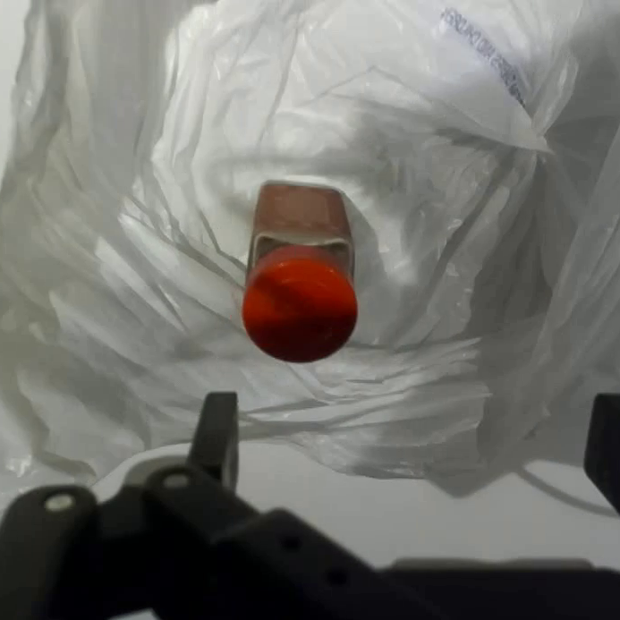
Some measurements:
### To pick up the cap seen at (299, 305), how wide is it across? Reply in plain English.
My estimate is 1.6 inches.

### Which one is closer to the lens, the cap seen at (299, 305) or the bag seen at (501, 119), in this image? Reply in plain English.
I'd say the cap.

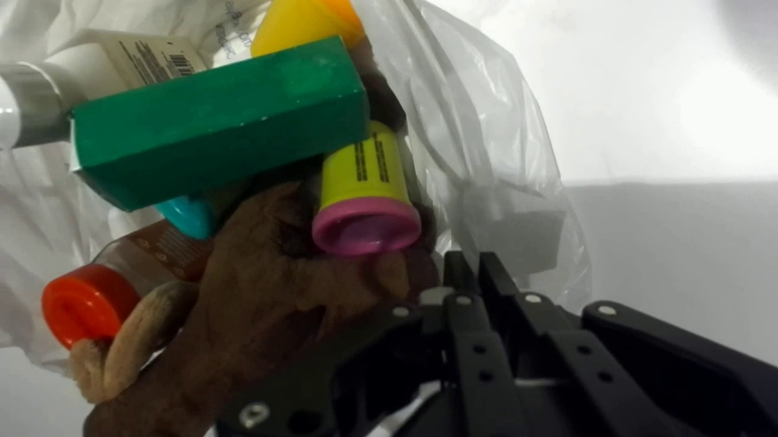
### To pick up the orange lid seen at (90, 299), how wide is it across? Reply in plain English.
My estimate is 1.7 inches.

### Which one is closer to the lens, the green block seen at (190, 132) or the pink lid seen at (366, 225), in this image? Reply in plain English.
I'd say the green block.

